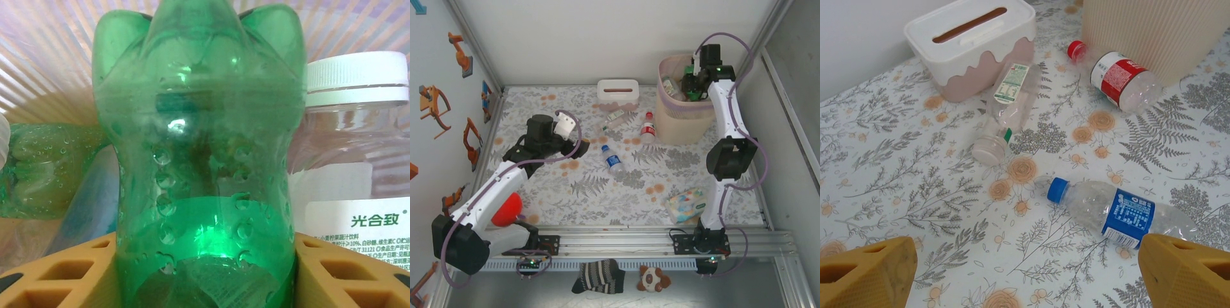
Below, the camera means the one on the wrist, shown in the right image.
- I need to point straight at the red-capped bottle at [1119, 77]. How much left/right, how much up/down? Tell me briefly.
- 12.9 cm to the right and 1.8 cm up should do it.
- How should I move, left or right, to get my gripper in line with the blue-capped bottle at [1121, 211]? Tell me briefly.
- For the blue-capped bottle at [1121, 211], it's right.
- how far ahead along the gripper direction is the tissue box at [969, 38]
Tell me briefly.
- That'd be 33.5 cm.
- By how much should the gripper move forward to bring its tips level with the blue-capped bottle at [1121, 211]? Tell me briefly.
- Something like 14.3 cm.
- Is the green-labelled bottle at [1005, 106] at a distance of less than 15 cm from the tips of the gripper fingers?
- no
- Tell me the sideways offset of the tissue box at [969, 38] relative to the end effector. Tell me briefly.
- 8.2 cm to the left.
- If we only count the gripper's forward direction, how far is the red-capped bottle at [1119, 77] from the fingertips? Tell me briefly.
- Approximately 29.2 cm.
